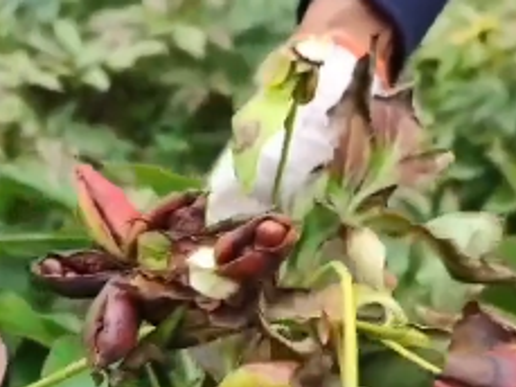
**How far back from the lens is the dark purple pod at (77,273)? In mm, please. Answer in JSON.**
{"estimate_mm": 671}

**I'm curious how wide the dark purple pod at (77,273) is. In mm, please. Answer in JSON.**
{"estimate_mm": 16}

